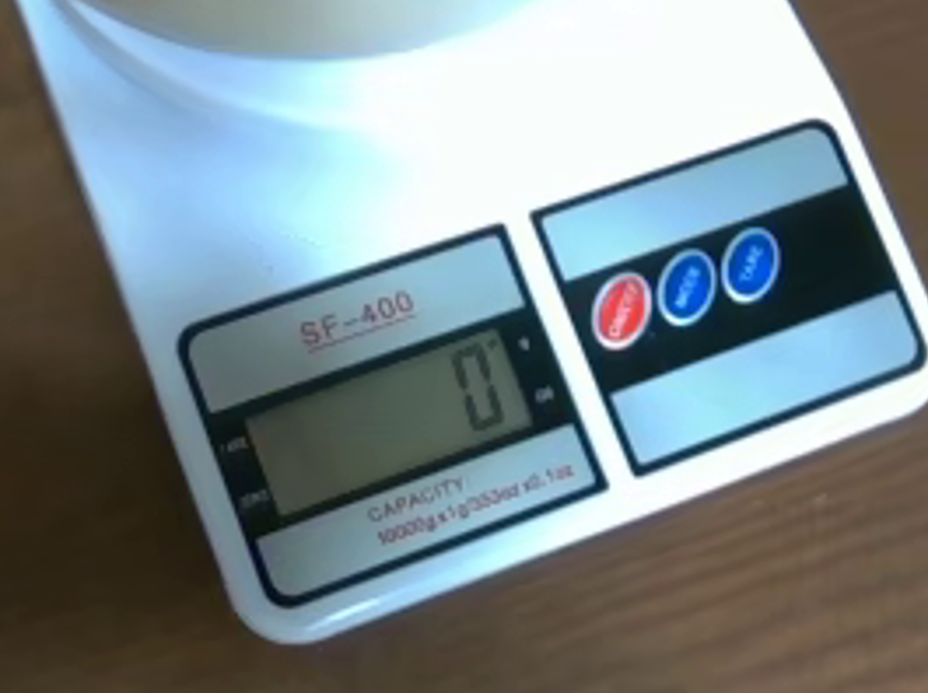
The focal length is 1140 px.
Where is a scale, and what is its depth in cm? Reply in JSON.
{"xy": [513, 264], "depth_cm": 22.2}
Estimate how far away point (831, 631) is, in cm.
22.7
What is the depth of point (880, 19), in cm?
26.5
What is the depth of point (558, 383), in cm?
21.9
